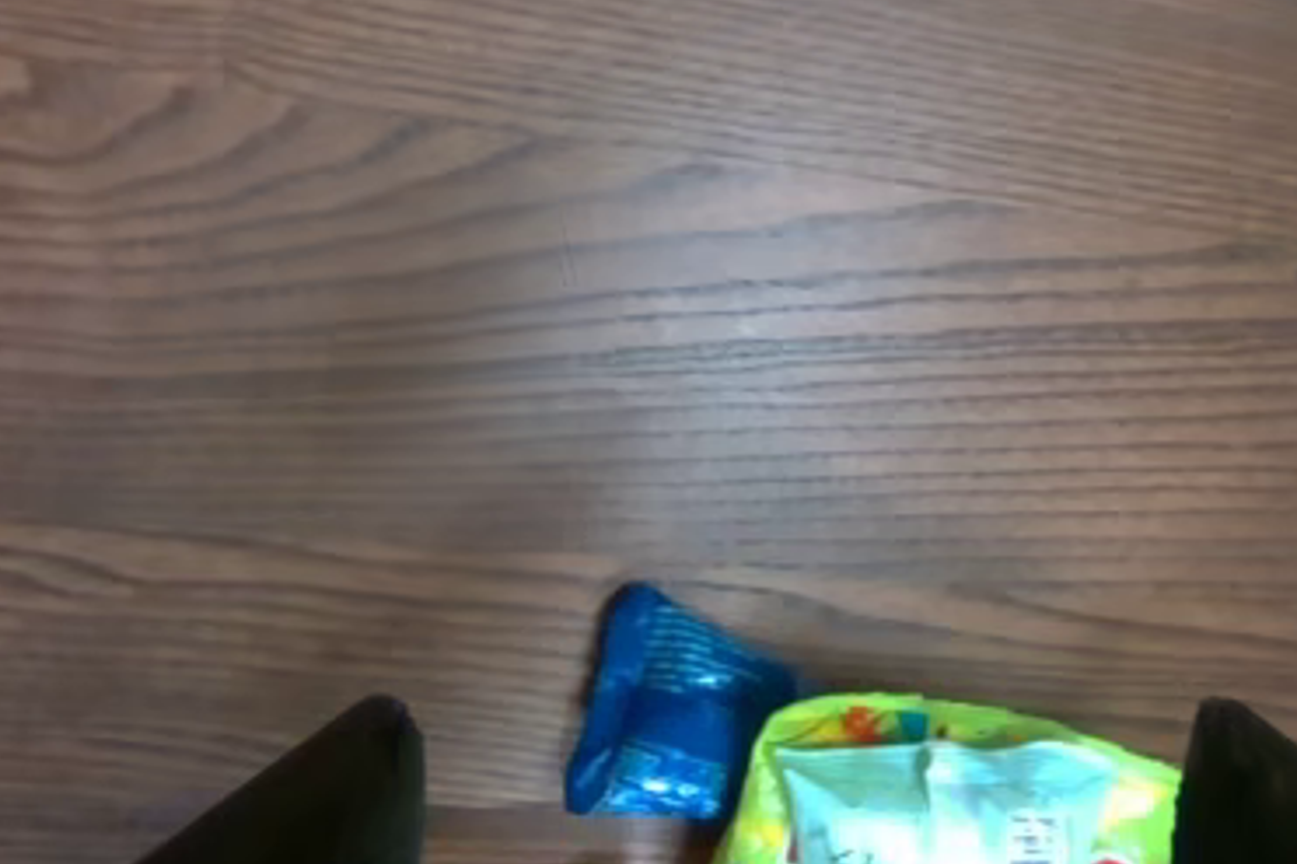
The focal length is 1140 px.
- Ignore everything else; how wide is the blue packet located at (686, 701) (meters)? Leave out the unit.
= 0.046
